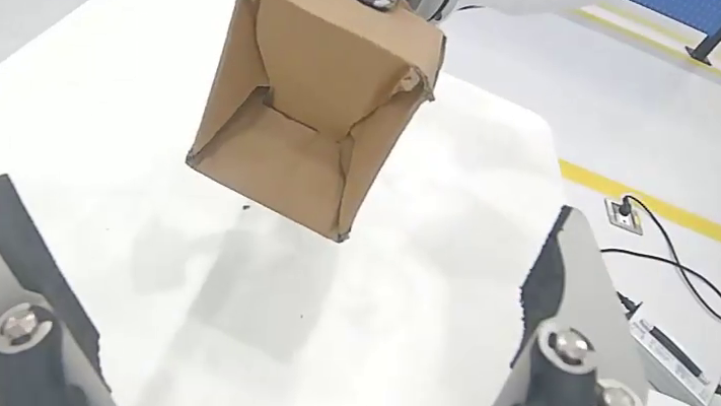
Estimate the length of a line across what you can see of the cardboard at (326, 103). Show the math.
Actual size ≈ 7.3 cm
Endpoints: (223, 47), (395, 140)
Size in the image = √((395 − 223)² + (140 − 47)²) = 196 px
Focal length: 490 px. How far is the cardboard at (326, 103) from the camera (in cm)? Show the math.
Distance from the camera = focal length × actual size / size in the image = 490 × 7.3 / 196 = 18.2 cm
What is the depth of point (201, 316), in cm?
33.5
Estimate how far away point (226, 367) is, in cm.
31.6
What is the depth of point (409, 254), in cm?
43.0
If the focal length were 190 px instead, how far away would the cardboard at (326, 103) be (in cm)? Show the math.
Distance from the camera = focal length × actual size / size in the image = 190 × 7.3 / 196 = 7.1 cm
